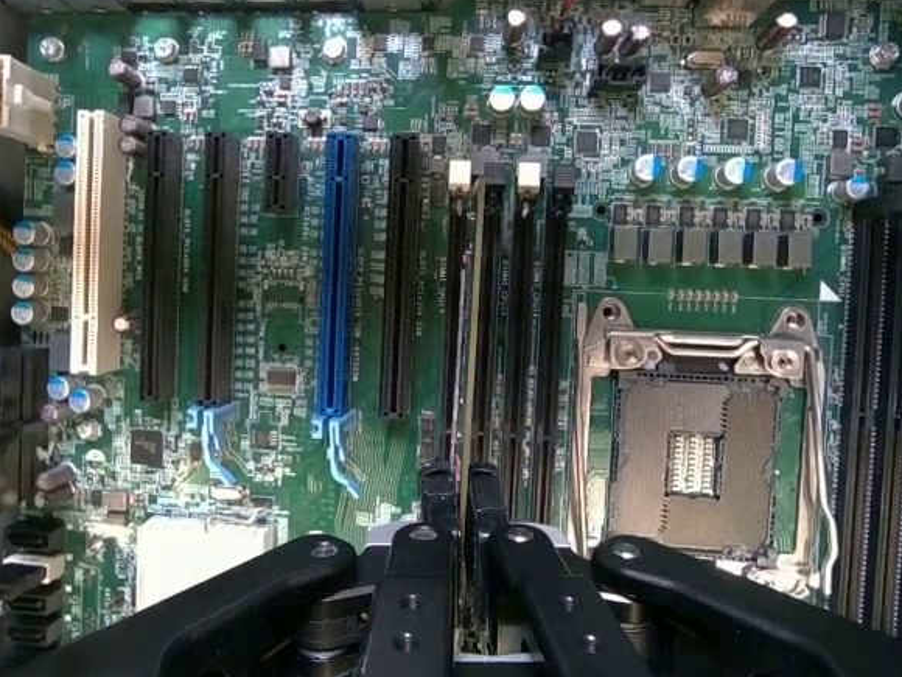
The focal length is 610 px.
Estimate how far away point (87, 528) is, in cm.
21.5
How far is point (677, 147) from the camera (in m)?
0.192
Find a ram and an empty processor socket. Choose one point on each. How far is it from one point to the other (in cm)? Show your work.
Ram: pixel (464, 355), depth ≈ 19.6 cm
Empty processor socket: pixel (695, 456), depth ≈ 19.2 cm
Gap in the image plane ≈ 8.0 cm
Depth gap = 19.6 − 19.2 = 0.4 cm
Total distance = √(gap in the image plane² + depth gap²) = √(8.0² + 0.4²) = 8.0 cm
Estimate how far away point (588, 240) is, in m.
0.195
